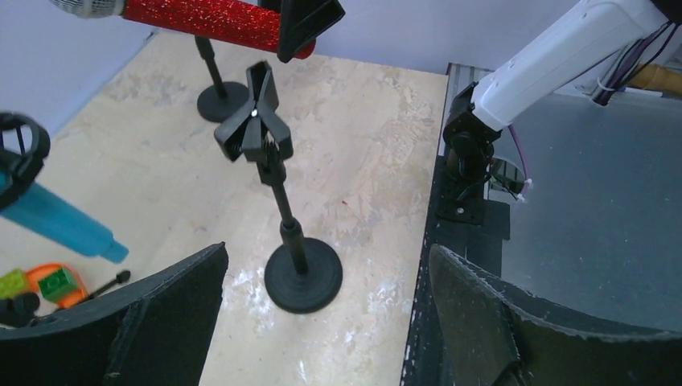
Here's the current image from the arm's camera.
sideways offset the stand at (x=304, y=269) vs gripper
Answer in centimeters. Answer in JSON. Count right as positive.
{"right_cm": -4.8}

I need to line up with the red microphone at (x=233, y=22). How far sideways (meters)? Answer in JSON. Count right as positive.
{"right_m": -0.096}

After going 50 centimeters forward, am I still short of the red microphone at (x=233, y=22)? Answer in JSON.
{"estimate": false}

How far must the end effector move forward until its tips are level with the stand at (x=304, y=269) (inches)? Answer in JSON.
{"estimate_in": 6.1}

